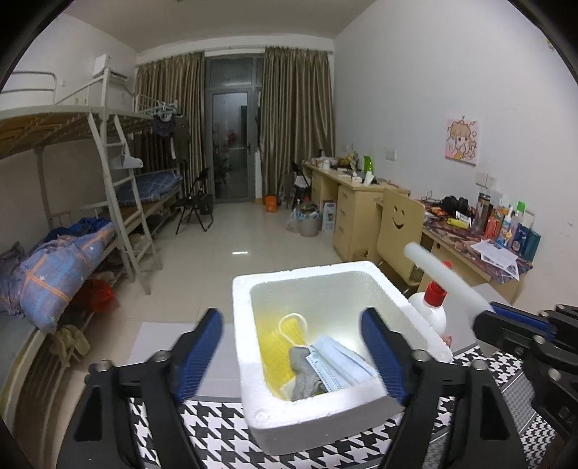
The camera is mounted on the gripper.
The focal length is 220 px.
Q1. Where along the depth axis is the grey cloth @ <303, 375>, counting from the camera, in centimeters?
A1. 22.0 cm

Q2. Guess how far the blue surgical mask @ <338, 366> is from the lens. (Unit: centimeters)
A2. 21.3 cm

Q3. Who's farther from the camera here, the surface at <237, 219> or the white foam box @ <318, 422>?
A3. the surface at <237, 219>

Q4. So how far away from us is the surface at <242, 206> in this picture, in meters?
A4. 3.526 m

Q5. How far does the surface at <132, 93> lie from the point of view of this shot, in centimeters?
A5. 222.3 cm

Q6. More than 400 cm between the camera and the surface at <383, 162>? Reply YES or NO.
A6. NO

